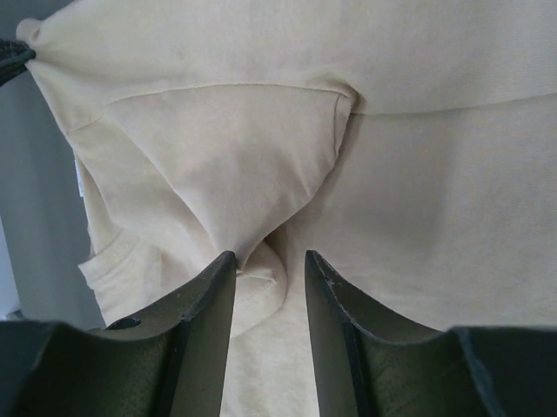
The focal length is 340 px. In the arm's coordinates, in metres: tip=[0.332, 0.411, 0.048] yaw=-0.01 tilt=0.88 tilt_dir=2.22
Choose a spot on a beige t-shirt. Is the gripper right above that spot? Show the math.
Beige t-shirt: pixel (381, 130)
Spot straight below the gripper: (301, 243)
Gap right in the image ≈ 0.037 m
Gap up in the image ≈ 0.054 m
Image right, in the arm's axes = (cos(yaw), sin(yaw)) = (cos(-0.01), sin(-0.01)) = (1.000, -0.010)
Image up, in the arm's axes = (-sin(yaw), cos(yaw)) = (0.010, 1.000)
Move = gap right × image right + gap up × image up = 0.037 × (1.000, -0.010) + 0.054 × (0.010, 1.000) = (0.038, 0.054) m
New position = tip + move = (0.332, 0.411) + (0.038, 0.054) = (0.370, 0.465) m
Distance to move = √(0.038² + 0.054²) = 0.066 m
Lined up (within 0.02 m)? 0.066 ≥ 0.02, so no
